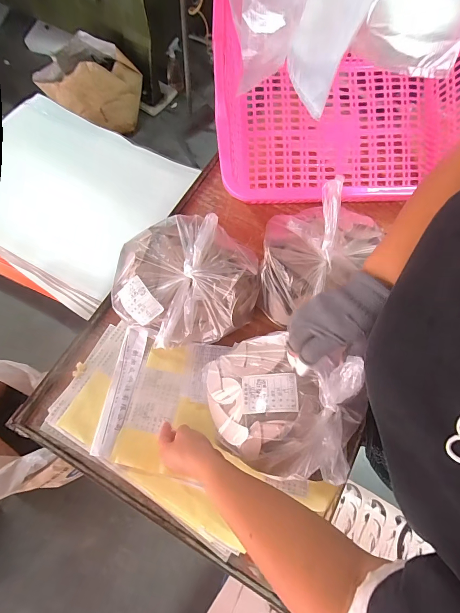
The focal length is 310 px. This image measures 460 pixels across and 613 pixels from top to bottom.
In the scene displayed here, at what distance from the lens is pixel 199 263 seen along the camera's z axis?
49.1 centimetres

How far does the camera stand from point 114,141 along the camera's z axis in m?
1.169

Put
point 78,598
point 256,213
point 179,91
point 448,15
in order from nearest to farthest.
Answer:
1. point 448,15
2. point 256,213
3. point 78,598
4. point 179,91

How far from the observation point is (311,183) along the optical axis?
2.214ft

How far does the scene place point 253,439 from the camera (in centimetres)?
37.7

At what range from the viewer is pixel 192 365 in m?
0.532

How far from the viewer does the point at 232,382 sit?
422 millimetres

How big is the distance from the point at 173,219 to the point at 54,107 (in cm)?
107.6

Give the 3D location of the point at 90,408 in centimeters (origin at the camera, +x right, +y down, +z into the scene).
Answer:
(-22.3, 16.4, 50.3)

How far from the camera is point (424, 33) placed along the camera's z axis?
0.973ft

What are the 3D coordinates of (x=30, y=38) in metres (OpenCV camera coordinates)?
(-1.098, -1.475, 1.731)

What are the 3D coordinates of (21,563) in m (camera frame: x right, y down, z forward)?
(-0.668, 0.824, 1.009)

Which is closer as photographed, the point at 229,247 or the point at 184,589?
the point at 229,247

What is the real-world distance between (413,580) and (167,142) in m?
1.750

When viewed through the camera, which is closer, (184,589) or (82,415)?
(82,415)

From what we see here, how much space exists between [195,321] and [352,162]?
18.91 inches

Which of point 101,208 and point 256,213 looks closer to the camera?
point 256,213

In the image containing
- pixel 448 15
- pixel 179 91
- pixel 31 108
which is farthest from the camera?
pixel 179 91

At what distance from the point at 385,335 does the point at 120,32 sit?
1885 millimetres

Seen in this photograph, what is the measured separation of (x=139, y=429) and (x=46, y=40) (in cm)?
224.8

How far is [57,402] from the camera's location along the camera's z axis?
1.688 ft

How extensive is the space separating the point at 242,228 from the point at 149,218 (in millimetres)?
689

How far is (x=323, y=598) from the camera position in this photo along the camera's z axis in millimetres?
258
